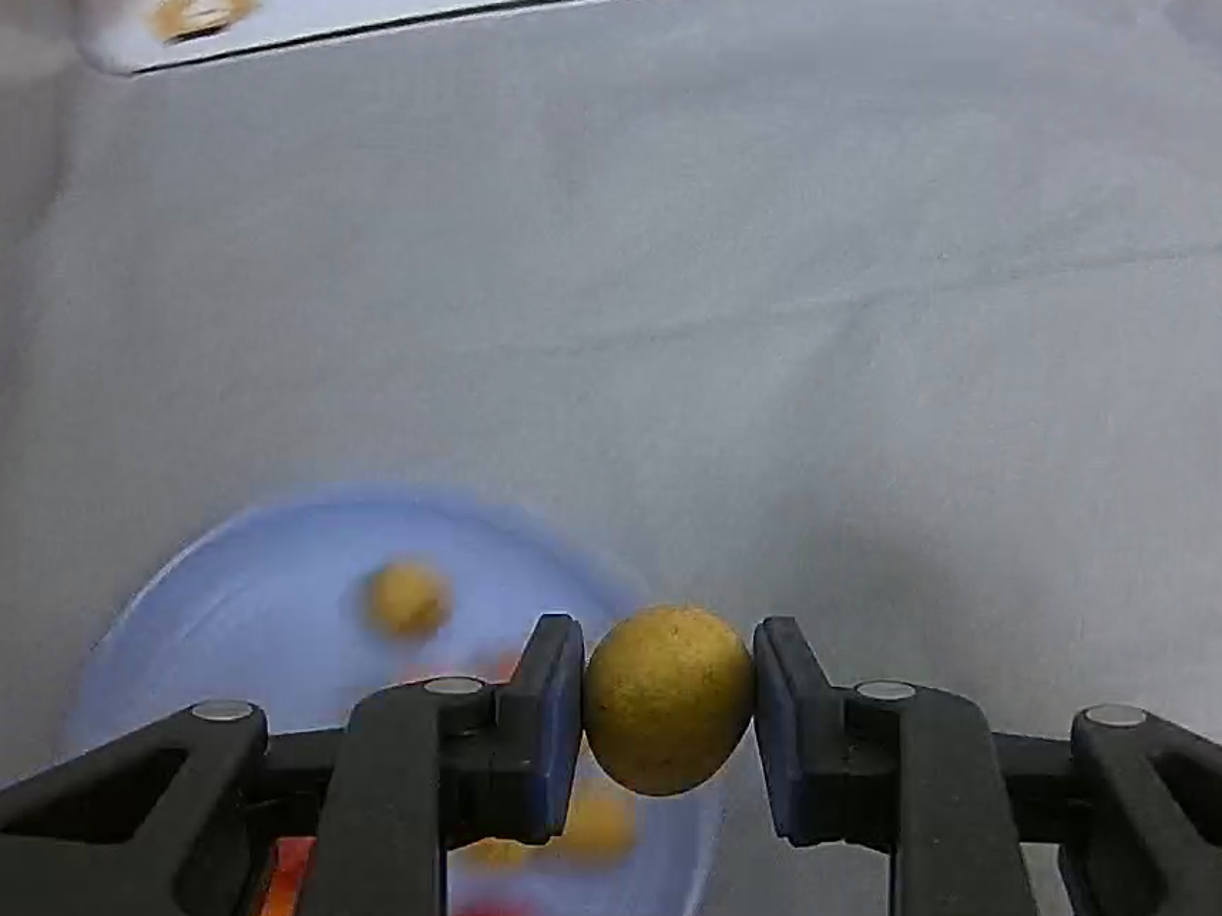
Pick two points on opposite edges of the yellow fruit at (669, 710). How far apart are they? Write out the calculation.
True size ≈ 2.5 cm
Endpoints: (669, 606), (669, 795)
Size in the image = 795 − 606 = 189 px
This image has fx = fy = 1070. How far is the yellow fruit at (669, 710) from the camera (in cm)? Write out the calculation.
Distance from the camera = focal length × true size ÷ size in the image = 1070 × 2.5 ÷ 189 = 14.2 cm
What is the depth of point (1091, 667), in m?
0.365
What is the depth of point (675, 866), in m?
0.295
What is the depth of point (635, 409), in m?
0.407
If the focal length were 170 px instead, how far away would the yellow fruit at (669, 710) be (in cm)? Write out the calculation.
Distance from the camera = focal length × true size ÷ size in the image = 170 × 2.5 ÷ 189 = 2.2 cm
